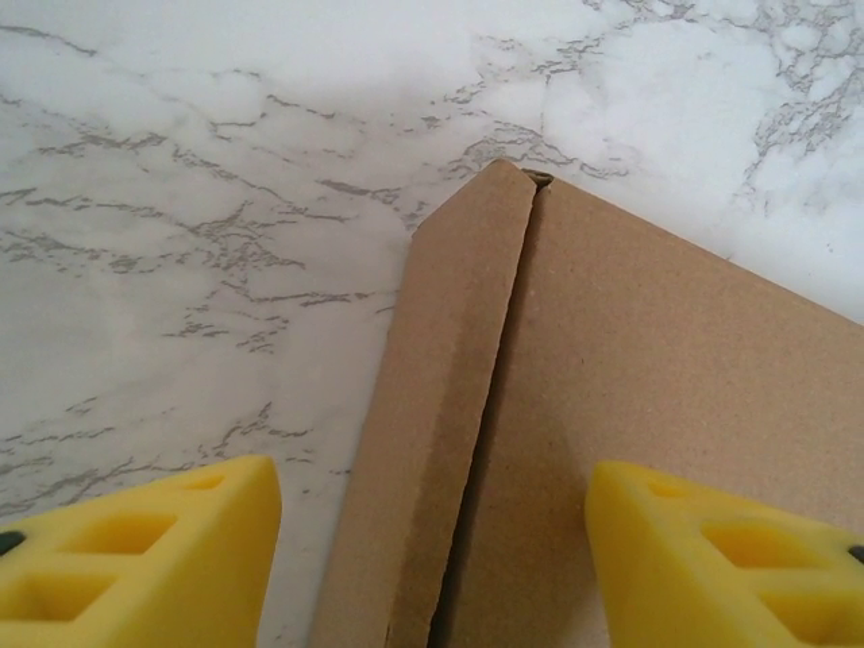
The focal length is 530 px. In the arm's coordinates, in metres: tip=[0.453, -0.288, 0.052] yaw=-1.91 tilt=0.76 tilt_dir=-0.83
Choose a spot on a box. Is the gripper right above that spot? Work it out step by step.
Box: at (564, 338)
Where the gripper would land: (435, 486)
Error right in the image ≈ 0.022 m
Error up in the image ≈ 0.027 m
Image right, in the arm's axes = (cos(yaw), sin(yaw)) = (cos(-1.91), sin(-1.91)) = (-0.333, -0.943)
Image up, in the arm's axes = (-sin(yaw), cos(yaw)) = (0.943, -0.333)
Move = error right × image right + error up × image up = 0.022 × (-0.333, -0.943) + 0.027 × (0.943, -0.333) = (0.018, -0.030) m
Goal = tip + move = (0.453, -0.288) + (0.018, -0.030) = (0.471, -0.318) m
Distance to move = √(0.018² + (-0.030)²) = 0.035 m
Lined up (within 0.02 m)? 0.035 ≥ 0.02, so no
